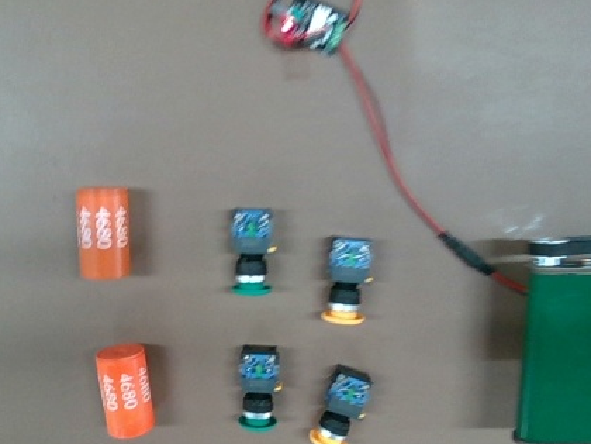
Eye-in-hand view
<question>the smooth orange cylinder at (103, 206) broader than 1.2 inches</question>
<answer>yes</answer>
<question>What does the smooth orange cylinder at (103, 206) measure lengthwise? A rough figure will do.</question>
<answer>3 inches</answer>
